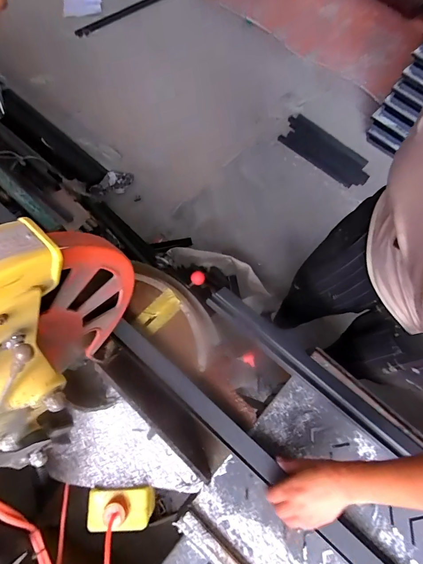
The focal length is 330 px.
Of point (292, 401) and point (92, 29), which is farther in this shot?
point (92, 29)

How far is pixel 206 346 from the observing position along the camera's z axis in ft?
2.18

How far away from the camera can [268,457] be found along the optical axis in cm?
56.9

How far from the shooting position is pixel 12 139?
1.43m

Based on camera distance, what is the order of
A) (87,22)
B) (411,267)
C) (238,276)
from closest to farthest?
(411,267), (238,276), (87,22)

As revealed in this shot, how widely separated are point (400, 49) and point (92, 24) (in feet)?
5.69

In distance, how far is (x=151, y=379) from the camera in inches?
25.02

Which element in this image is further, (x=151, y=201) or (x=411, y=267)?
(x=151, y=201)

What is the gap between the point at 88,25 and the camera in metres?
1.95

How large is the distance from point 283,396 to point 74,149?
63.55 inches

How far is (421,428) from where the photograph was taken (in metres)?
1.35

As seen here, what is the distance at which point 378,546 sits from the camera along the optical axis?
560 millimetres

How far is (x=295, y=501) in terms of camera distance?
49.9 cm

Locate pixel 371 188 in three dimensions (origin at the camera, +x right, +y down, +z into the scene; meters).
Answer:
(0.776, -0.453, 1.587)

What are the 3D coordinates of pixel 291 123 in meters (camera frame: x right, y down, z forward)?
(0.422, -0.833, 1.723)

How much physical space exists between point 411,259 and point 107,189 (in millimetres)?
1454

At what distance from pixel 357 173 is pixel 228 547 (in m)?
1.62

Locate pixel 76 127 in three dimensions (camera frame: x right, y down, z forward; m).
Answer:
(-0.734, -0.845, 1.783)

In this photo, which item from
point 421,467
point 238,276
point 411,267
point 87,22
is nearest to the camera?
point 411,267

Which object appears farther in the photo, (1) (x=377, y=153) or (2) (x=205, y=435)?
(1) (x=377, y=153)

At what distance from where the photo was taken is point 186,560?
55.9cm

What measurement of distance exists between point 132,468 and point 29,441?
0.636 feet

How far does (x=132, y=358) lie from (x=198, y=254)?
0.69m
